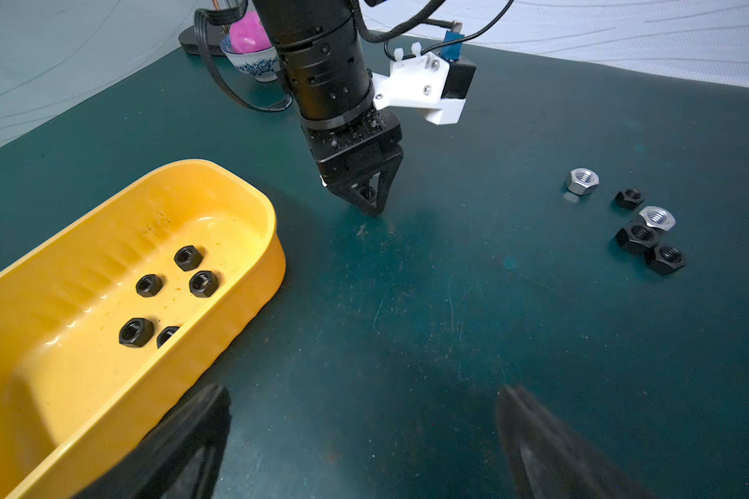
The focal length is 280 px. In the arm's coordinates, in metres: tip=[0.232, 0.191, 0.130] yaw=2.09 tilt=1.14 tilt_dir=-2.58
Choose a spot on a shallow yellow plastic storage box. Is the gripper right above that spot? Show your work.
Shallow yellow plastic storage box: pixel (59, 397)
Spot straight below the gripper: (370, 444)
Offset right in the image ≈ -0.242 m
Offset up in the image ≈ 0.028 m
Image right, in the arm's axes = (cos(yaw), sin(yaw)) = (cos(2.09), sin(2.09)) = (-0.496, 0.868)
Image up, in the arm's axes = (-sin(yaw), cos(yaw)) = (-0.868, -0.496)
Move = offset right × image right + offset up × image up = -0.242 × (-0.496, 0.868) + 0.028 × (-0.868, -0.496) = (0.096, -0.224) m
New position = tip + move = (0.232, 0.191) + (0.096, -0.224) = (0.328, -0.033) m
Distance to move = √(0.096² + (-0.224)²) = 0.244 m
Lined up (within 0.02 m)? 0.244 ≥ 0.02, so no
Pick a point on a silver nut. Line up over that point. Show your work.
Silver nut: pixel (581, 181)
Spot straight below the gripper: (370, 444)
Offset right in the image ≈ 0.227 m
Offset up in the image ≈ 0.214 m
Image right, in the arm's axes = (cos(yaw), sin(yaw)) = (cos(2.09), sin(2.09)) = (-0.496, 0.868)
Image up, in the arm's axes = (-sin(yaw), cos(yaw)) = (-0.868, -0.496)
Move = offset right × image right + offset up × image up = 0.227 × (-0.496, 0.868) + 0.214 × (-0.868, -0.496) = (-0.298, 0.091) m
New position = tip + move = (0.232, 0.191) + (-0.298, 0.091) = (-0.066, 0.282) m
Distance to move = √((-0.298)² + 0.091²) = 0.312 m
Lined up already (within 0.02 m)? 0.312 ≥ 0.02, so no
